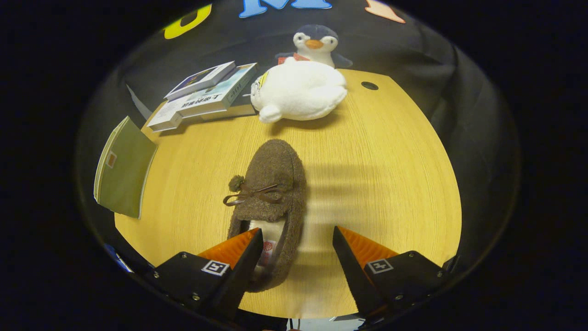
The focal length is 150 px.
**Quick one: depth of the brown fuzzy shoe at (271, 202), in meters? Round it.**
It's roughly 0.16 meters from the lens.

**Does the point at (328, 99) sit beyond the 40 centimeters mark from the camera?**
No.

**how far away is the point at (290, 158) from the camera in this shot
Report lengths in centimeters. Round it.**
Around 19 centimeters.

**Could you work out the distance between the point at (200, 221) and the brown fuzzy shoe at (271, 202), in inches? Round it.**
~7 inches

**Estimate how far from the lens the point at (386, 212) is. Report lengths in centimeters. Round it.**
That's 20 centimeters.

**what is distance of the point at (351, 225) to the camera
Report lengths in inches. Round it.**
The camera is 8 inches from the point at (351, 225).

